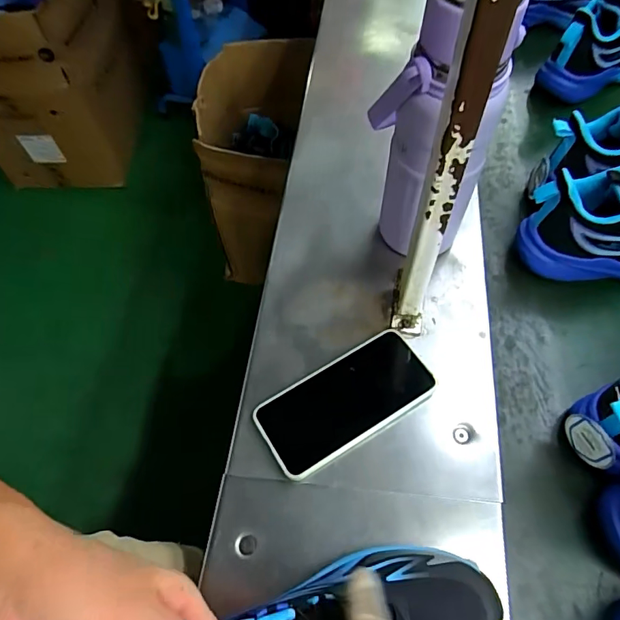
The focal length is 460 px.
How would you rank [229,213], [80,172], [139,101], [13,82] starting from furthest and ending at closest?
1. [139,101]
2. [80,172]
3. [13,82]
4. [229,213]

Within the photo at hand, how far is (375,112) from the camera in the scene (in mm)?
417

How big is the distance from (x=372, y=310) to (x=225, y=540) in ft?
0.838

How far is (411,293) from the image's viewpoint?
43.4cm

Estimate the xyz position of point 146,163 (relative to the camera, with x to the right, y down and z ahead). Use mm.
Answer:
(-551, -496, 1632)

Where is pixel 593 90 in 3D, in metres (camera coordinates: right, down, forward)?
(0.426, -0.327, 0.684)

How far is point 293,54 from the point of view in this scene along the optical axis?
1169 mm

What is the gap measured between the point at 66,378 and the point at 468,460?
1071 millimetres

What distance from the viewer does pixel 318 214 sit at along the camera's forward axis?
0.559 metres

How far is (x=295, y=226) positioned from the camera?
21.27 inches

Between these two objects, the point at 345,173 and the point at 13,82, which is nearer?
the point at 345,173

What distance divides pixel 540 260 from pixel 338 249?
8.92 inches

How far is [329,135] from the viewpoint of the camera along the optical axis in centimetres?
60.9

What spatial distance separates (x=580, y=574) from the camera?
1.174ft

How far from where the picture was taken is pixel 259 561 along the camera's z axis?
0.358m

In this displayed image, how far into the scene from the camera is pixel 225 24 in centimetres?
167.4

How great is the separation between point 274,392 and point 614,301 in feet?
1.315

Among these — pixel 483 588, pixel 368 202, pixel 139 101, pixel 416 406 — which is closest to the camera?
pixel 483 588

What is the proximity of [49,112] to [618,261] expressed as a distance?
143.3cm

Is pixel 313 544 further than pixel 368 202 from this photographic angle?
No

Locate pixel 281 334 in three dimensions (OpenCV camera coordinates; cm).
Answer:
(-2.8, 2.6, 46.7)

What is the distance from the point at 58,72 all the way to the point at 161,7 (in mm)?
394

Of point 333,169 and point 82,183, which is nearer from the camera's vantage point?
point 333,169
